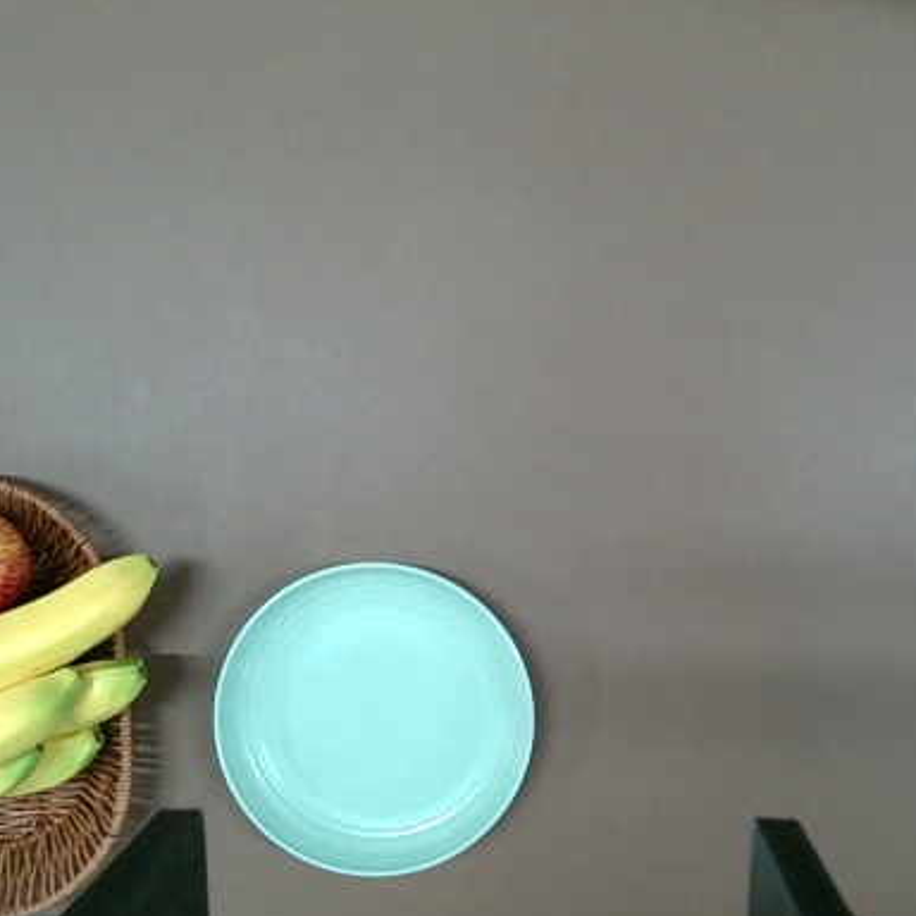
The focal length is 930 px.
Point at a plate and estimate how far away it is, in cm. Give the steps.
Pixel: (375, 688)
Endpoints: (215, 720), (533, 720)
Size in pixels = 533 − 215 = 318 px
Physical size ≈ 19.7 cm
Depth = focal length × physical size / size in pixels = 930 × 19.7 / 318 = 57.6 cm
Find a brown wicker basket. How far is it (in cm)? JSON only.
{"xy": [10, 857], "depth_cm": 58.3}
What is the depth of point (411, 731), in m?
0.593
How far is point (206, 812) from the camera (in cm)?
59.6
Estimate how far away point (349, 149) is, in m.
0.577
